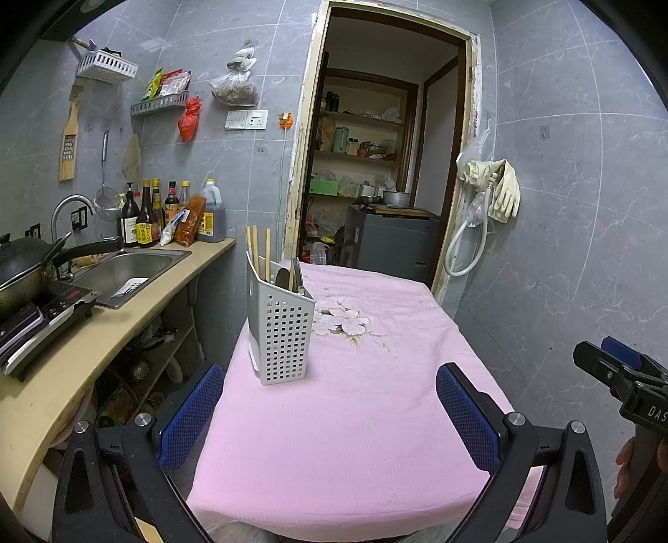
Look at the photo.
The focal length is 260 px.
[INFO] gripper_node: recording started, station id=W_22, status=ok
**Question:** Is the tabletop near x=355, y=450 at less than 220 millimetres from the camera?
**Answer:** no

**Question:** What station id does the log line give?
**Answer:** W_22

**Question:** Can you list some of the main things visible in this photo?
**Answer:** There is a table with a pink cover, a utensil holder, a sink, several bottles, a pan, wall baskets, gloves and a doorway with shelves behind it.

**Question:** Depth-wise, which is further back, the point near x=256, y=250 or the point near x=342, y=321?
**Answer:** the point near x=342, y=321

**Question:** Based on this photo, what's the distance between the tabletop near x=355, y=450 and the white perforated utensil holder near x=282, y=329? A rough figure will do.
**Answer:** 182 millimetres

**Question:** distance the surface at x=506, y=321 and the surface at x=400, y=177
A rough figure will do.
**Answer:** 1696 millimetres

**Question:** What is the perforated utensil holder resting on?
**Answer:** It is resting on the table with the pink cover.

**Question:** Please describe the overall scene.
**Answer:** This is a small kitchen with grey marbled wall tiles, with a counter and sink on the left and a cloth-covered table in the middle. An open doorway at the back shows shelves of stored items. Parts of black grippers with blue pads are visible at the lower edges, and a hand shows at the right.

